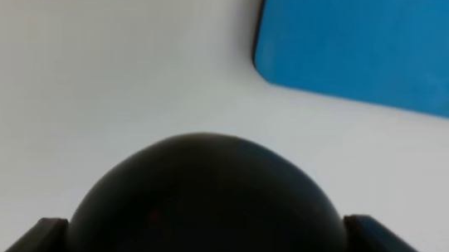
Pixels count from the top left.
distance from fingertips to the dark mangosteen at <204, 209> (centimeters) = 4.4
